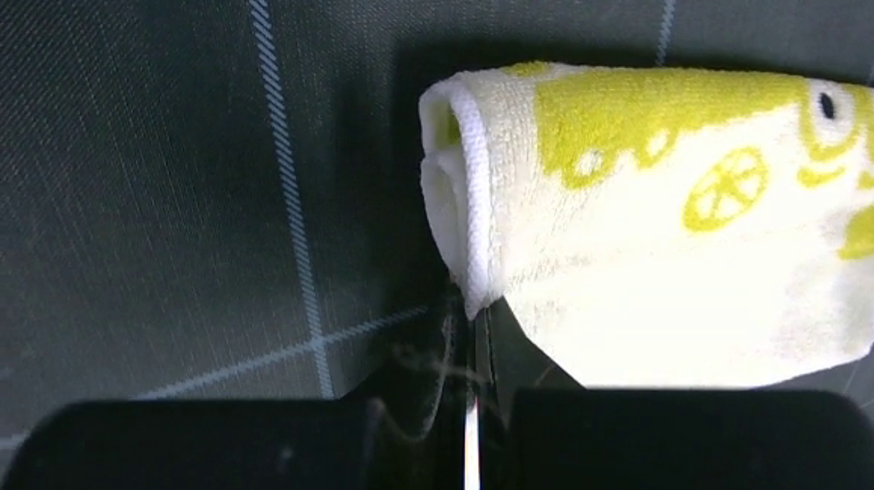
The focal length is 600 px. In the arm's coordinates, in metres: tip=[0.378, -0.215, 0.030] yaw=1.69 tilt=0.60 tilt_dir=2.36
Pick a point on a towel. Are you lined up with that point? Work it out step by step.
Towel: at (675, 226)
Spot straight below the gripper: (440, 265)
Gap right in the picture ≈ 0.063 m
Gap up in the picture ≈ 0.007 m
Picture right, in the arm's axes = (cos(yaw), sin(yaw)) = (cos(1.69), sin(1.69)) = (-0.119, 0.993)
Picture up, in the arm's axes = (-sin(yaw), cos(yaw)) = (-0.993, -0.119)
Move = gap right × picture right + gap up × picture up = 0.063 × (-0.119, 0.993) + 0.007 × (-0.993, -0.119) = (-0.014, 0.062) m
Target = tip + move = (0.378, -0.215) + (-0.014, 0.062) = (0.364, -0.153) m
Distance to move = √((-0.014)² + 0.062²) = 0.064 m
Lined up (within 0.02 m)? 0.064 ≥ 0.02, so no
